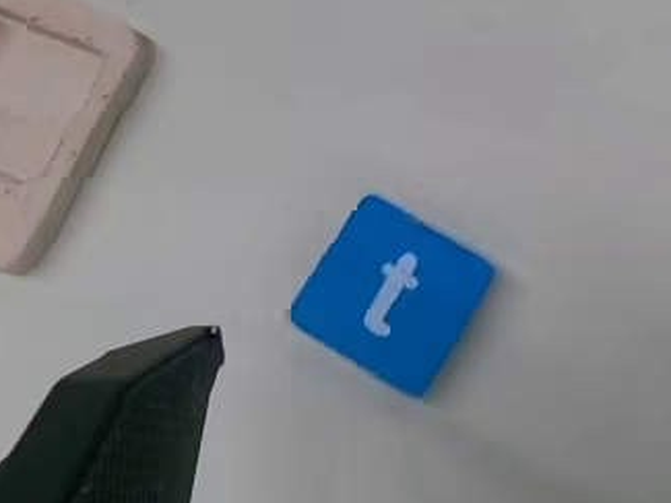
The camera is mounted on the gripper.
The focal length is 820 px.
**Question:** Does the spot at (546, 489) appear deeper in the image than the spot at (13, 246)?
1. Yes
2. No
**Answer:** 2

**Question:** Measure the spot at (67, 145) to the spot at (188, 75), straight line.
1. 2.9 cm
2. 1.5 cm
3. 5.6 cm
**Answer:** 1

**Question:** How far are the spot at (345, 390) and the spot at (546, 489) from each other?
1. 4.2 cm
2. 2.0 cm
**Answer:** 1

